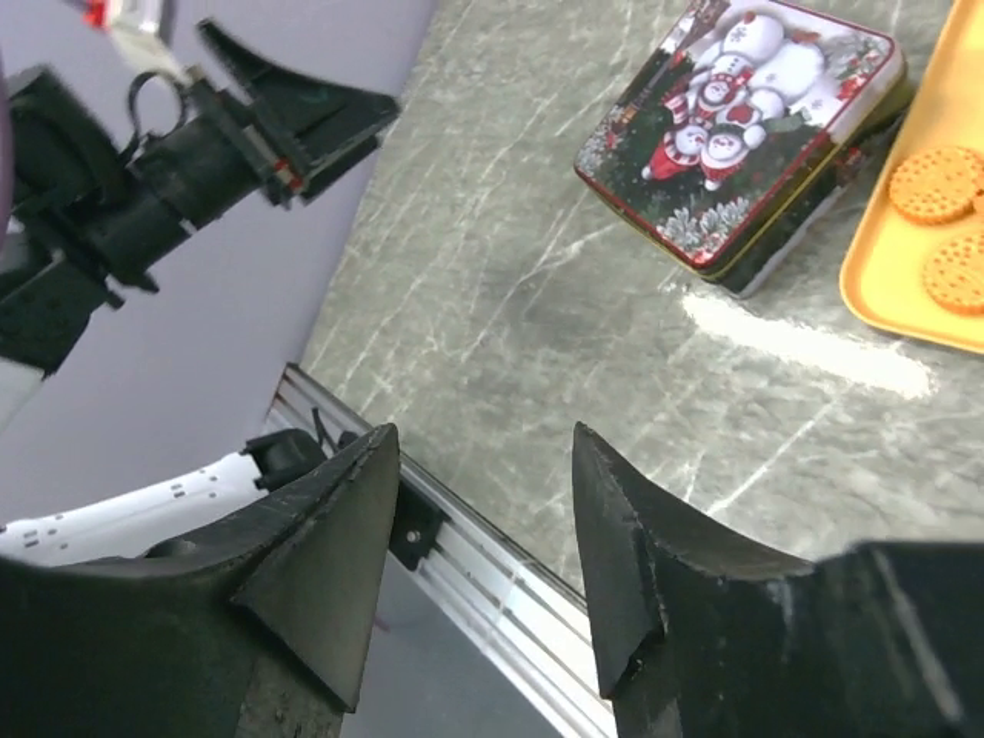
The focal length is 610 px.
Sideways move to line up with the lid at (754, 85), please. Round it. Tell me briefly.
I'd say 0.17 metres right.

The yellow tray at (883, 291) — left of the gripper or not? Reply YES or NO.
NO

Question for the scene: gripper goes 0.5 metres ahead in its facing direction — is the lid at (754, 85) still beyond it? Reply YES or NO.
NO

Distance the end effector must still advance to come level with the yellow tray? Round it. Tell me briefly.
0.20 metres forward.

